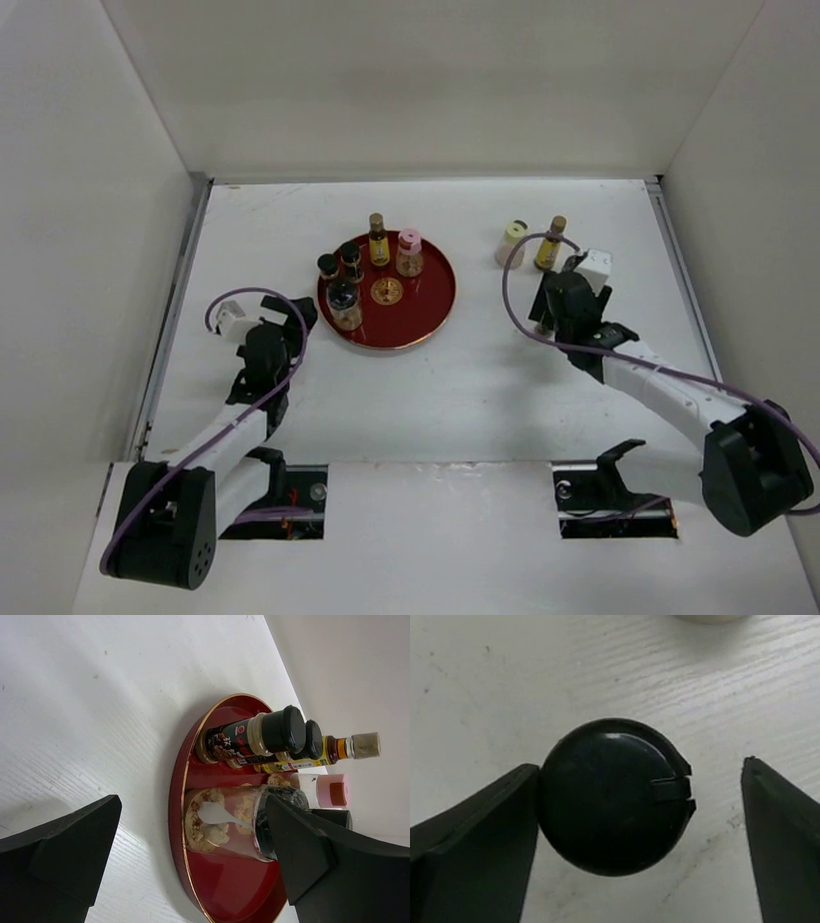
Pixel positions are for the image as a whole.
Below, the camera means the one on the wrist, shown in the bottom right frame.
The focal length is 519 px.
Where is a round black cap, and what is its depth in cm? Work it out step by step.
Location: (618, 797)
Endpoints: (557, 852), (668, 741)
Span in the image = √((668 - 557)² + (852 - 741)²) = 157 px
Physical span ≈ 4.0 cm
Depth = focal length × physical span / span in the image = 519 × 4.0 / 157 = 13.2 cm
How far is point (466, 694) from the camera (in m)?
0.245
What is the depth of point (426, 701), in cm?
24.6
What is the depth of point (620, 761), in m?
0.132
